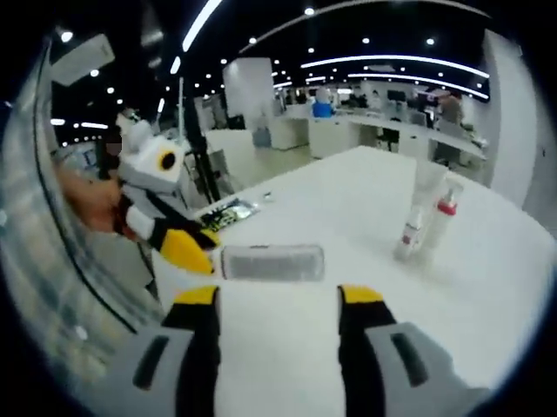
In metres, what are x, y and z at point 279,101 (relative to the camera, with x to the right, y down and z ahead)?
(0.022, -2.286, 3.446)

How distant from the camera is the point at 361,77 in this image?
421.8 centimetres

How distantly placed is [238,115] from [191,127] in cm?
417.1

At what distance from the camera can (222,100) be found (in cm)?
446.3

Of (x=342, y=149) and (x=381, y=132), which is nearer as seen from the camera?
(x=342, y=149)

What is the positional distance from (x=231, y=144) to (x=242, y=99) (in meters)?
2.80

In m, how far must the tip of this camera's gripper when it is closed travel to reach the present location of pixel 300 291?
0.17

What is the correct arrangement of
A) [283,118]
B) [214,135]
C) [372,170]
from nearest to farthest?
[372,170] → [214,135] → [283,118]

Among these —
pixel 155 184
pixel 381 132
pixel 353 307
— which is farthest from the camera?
pixel 381 132

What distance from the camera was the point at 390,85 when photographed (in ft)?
12.33

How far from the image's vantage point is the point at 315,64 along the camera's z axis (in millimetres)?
4277

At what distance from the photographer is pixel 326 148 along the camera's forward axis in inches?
109.17

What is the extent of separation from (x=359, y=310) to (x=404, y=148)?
7.710 feet

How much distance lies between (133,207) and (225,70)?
5267mm

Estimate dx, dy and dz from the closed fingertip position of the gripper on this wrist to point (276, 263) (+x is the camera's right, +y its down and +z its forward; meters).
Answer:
(-0.013, -0.012, 0.007)

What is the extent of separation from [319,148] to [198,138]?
2531 millimetres

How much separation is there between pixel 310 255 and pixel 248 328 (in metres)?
0.18

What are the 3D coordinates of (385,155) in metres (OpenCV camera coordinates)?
(0.566, -0.277, 0.816)

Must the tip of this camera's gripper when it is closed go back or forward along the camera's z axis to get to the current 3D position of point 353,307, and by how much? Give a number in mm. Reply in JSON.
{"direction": "back", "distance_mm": 56}

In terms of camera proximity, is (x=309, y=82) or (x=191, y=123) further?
(x=309, y=82)

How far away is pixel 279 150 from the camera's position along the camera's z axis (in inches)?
147.52

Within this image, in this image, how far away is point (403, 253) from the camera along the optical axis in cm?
26.9

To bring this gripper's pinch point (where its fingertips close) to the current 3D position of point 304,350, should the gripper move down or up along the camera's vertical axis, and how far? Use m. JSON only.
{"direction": "down", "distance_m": 0.135}

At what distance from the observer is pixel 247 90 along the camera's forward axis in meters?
3.80

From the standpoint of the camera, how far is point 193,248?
13.7cm

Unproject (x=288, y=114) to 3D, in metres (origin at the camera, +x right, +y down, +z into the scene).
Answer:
(0.188, -1.809, 3.207)

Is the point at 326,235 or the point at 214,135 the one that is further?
the point at 214,135
